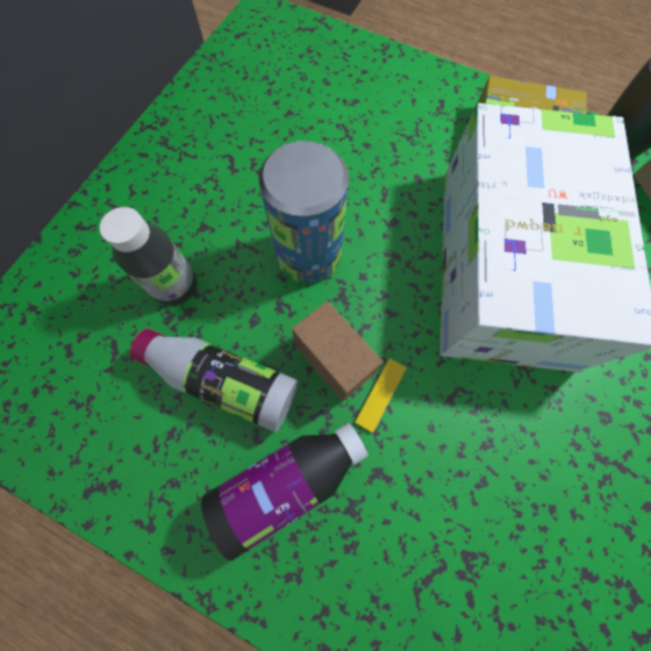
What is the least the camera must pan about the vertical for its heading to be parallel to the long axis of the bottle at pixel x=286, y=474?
Roughly 58 deg
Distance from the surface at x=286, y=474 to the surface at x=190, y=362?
Roughly 12 cm
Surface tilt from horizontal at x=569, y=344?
Roughly 90 deg
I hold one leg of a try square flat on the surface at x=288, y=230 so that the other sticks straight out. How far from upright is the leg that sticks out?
Roughly 90 deg
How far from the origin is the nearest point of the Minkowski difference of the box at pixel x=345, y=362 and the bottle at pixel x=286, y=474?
Roughly 2 cm
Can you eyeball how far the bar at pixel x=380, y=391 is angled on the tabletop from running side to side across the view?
Roughly 60 deg
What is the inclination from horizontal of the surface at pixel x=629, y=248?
Roughly 0 deg
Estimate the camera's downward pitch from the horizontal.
Roughly 72 deg
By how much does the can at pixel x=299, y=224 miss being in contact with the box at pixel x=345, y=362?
Roughly 4 cm
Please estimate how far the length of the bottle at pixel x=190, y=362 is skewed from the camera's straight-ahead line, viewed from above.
Roughly 69 deg
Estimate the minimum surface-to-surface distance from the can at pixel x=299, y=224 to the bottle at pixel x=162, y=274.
Roughly 8 cm
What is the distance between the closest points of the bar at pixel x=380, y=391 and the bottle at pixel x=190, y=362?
Roughly 6 cm
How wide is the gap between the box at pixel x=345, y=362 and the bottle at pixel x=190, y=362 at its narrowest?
Roughly 2 cm
